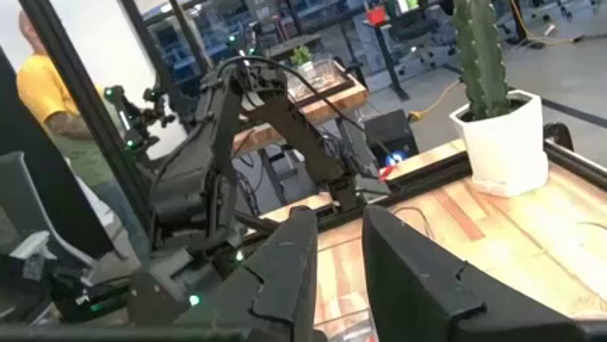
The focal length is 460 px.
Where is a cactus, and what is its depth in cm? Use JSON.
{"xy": [473, 10], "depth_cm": 67.8}
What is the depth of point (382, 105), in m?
4.320
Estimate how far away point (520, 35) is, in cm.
445.7
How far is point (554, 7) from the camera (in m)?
4.774
